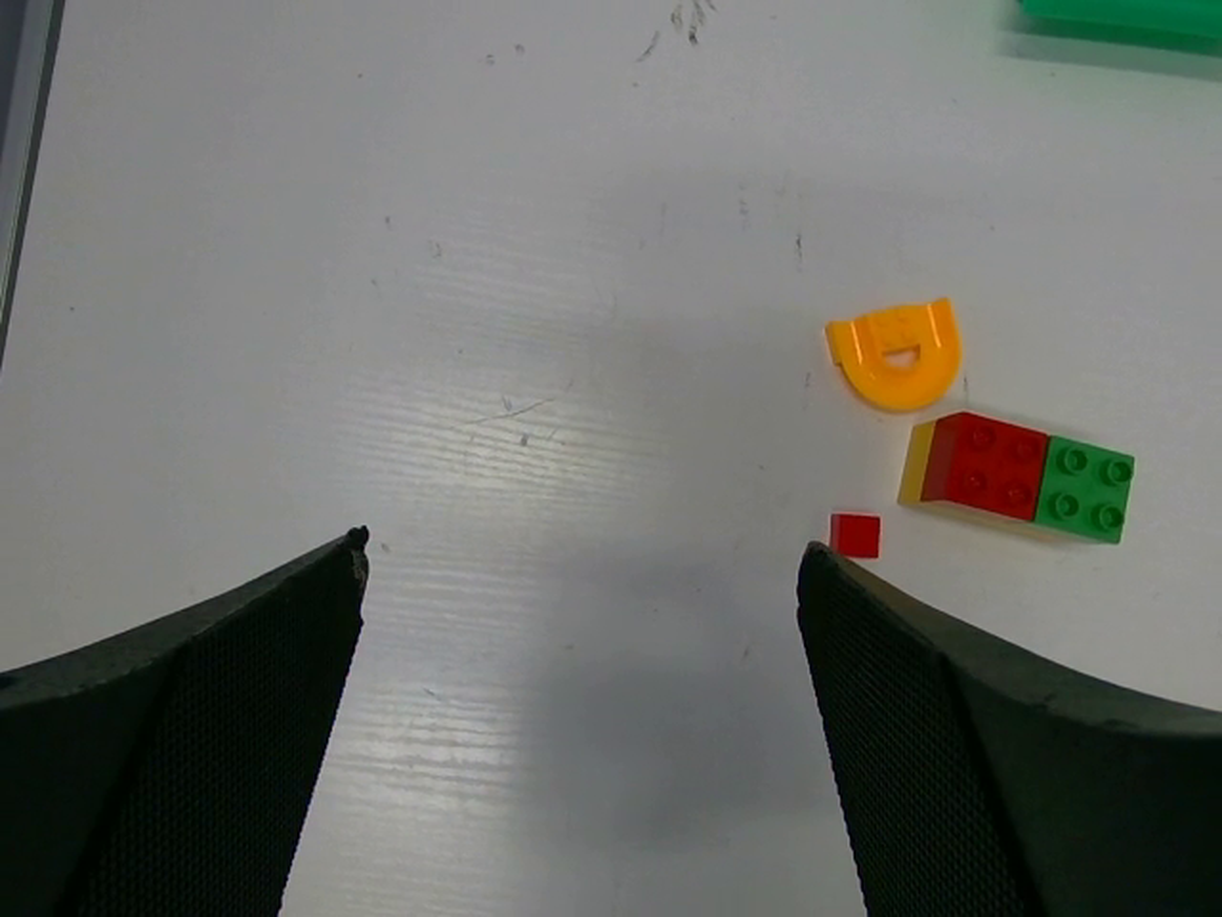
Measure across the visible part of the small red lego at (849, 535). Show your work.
Real size: about 1.8 cm
Edges: (831, 535), (879, 535)
Size in the image = 879 - 831 = 48 px
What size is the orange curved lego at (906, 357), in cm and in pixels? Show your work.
Real size: about 4.7 cm
Edges: (845, 372), (958, 345)
Size in the image = sqrt((958 - 845)^2 + (372 - 345)^2) = 116 px
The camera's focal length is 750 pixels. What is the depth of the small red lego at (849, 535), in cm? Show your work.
Distance = focal length * real size / size in the image = 750 * 1.8 / 48 = 28.1 cm
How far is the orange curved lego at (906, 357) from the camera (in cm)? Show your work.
Distance = focal length * real size / size in the image = 750 * 4.7 / 116 = 30.4 cm
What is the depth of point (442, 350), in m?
0.288
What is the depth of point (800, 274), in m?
0.297
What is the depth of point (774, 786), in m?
0.280
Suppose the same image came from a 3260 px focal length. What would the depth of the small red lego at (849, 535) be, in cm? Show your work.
Distance = focal length * real size / size in the image = 3260 * 1.8 / 48 = 122.2 cm
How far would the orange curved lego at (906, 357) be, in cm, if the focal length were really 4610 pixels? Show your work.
Distance = focal length * real size / size in the image = 4610 * 4.7 / 116 = 186.8 cm
